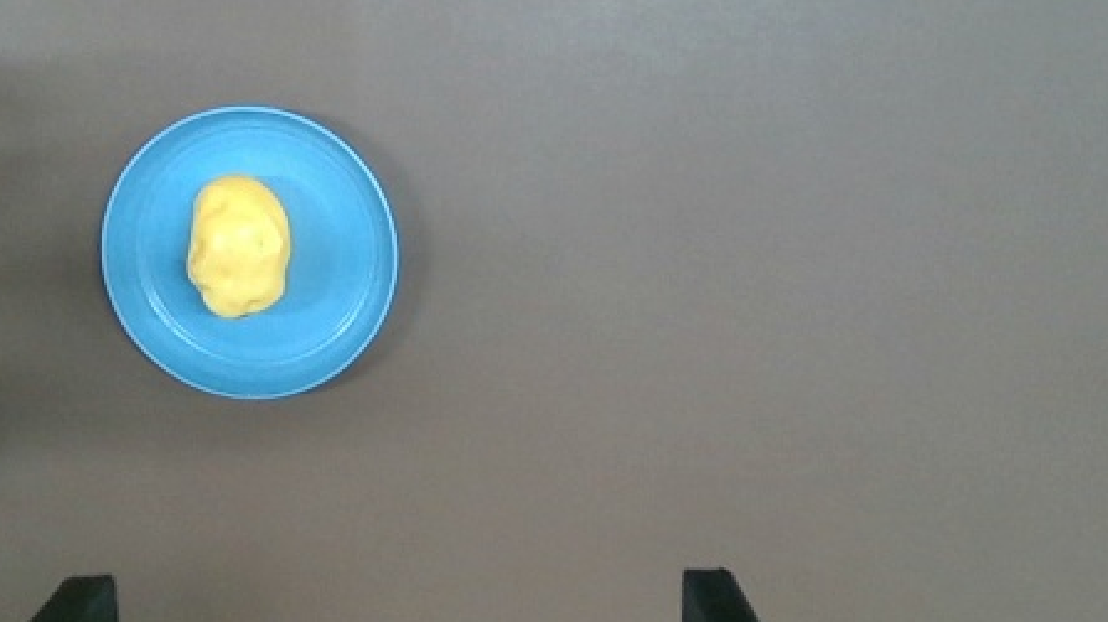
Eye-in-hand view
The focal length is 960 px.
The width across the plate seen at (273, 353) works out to 19.8 cm.
